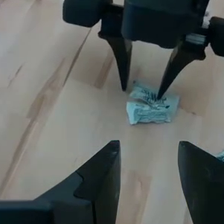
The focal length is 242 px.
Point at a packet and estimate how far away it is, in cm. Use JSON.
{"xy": [150, 108], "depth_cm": 28.4}
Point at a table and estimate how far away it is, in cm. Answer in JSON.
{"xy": [147, 159], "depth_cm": 27.1}
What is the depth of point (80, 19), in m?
0.24
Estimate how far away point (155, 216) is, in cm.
24.9
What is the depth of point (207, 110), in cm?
30.9
